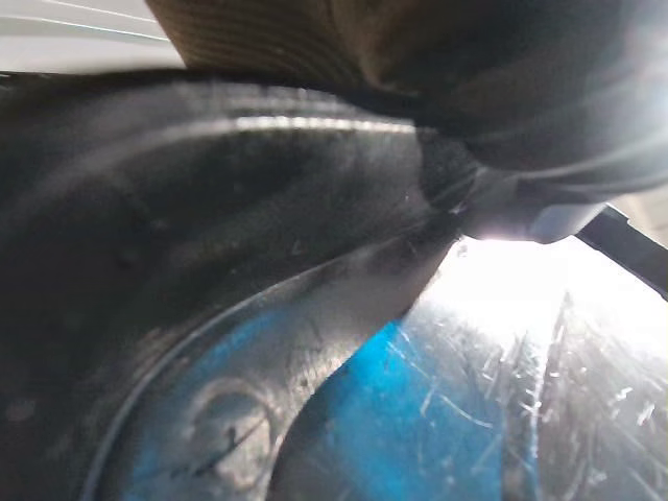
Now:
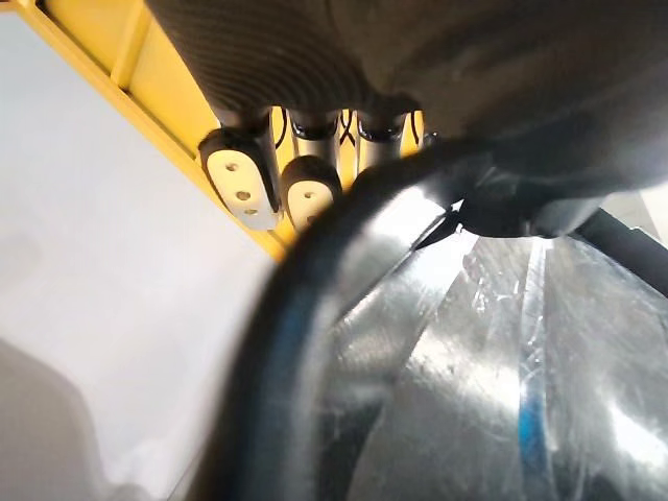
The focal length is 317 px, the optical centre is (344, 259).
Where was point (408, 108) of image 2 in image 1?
on the gripper
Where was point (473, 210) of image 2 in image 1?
on the gripper
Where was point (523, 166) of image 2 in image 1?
on the gripper
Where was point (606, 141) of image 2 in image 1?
on the gripper
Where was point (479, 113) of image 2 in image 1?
on the gripper
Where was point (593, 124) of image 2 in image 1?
on the gripper
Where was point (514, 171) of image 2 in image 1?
on the gripper
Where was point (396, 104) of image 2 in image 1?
on the gripper
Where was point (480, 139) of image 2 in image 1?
on the gripper
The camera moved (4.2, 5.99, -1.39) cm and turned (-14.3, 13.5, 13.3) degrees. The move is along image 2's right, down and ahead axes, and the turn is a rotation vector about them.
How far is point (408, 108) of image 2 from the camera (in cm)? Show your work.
Same point in image 1: it moves with the camera, so can't triangulate
Depth ~ 7.4 cm
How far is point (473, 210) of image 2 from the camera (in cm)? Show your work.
Same point in image 1: it moves with the camera, so can't triangulate
Depth ~ 9.1 cm
